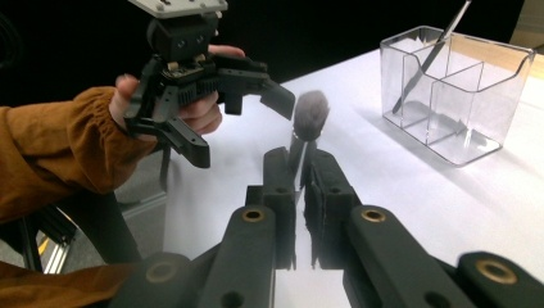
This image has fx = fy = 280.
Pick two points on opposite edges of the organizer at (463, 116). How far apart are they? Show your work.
Actual span ≈ 12.2 cm
Edges: (435, 152), (460, 34)
Apparent span = √((460 - 435)² + (152 - 34)²) = 121 px
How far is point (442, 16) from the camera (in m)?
0.855
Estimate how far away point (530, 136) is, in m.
0.284
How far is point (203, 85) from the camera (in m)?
0.251
